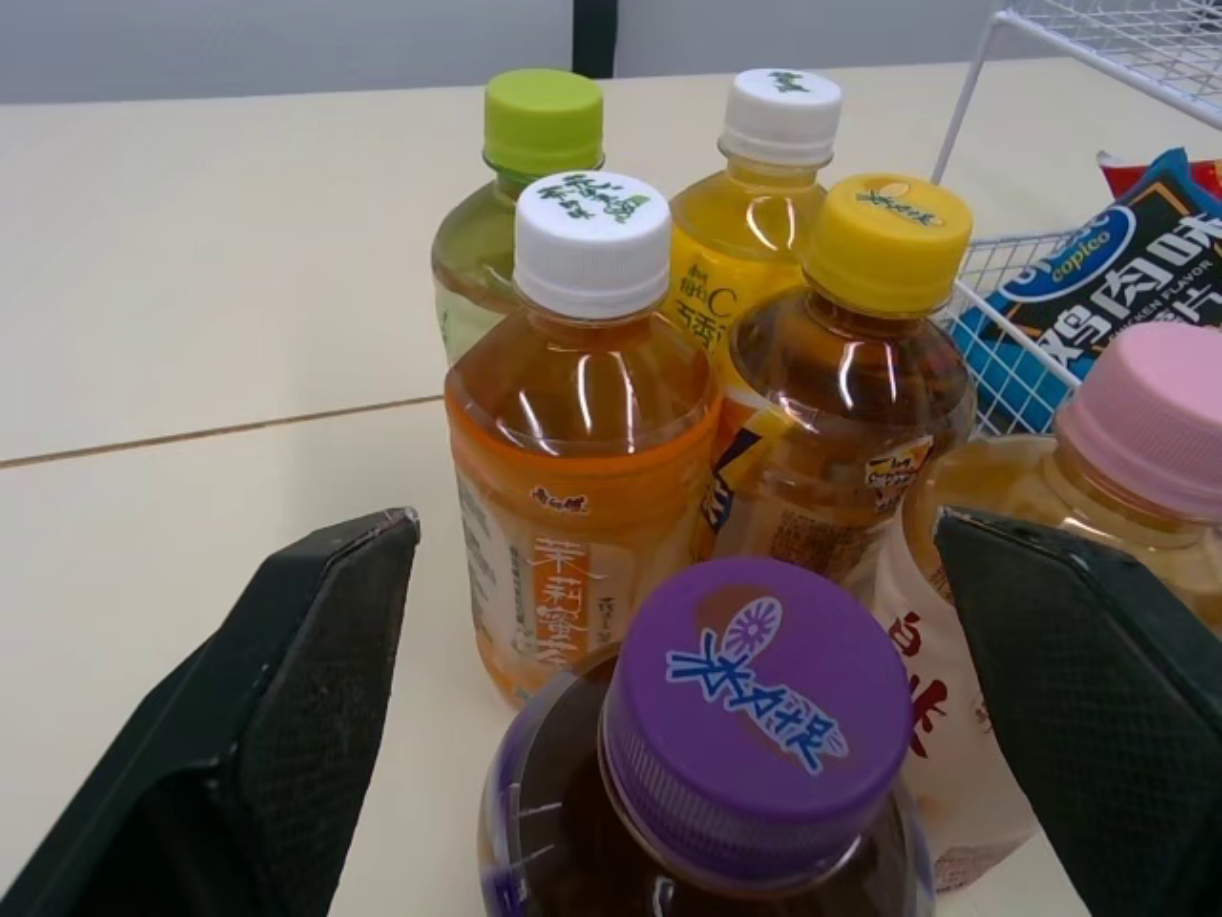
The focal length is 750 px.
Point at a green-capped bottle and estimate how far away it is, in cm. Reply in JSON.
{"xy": [541, 113], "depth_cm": 17.8}
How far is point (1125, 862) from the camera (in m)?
0.066
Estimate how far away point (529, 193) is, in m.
0.144
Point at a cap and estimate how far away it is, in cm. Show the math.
Position in the image: (757, 711)
Edges: (682, 864), (824, 581)
Span in the image = sqrt((824 - 682)^2 + (864 - 581)^2) = 317 px
Actual span ≈ 3.4 cm
Distance from the camera = focal length * actual span / span in the image = 750 * 3.4 / 317 = 8.0 cm
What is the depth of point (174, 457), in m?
0.304
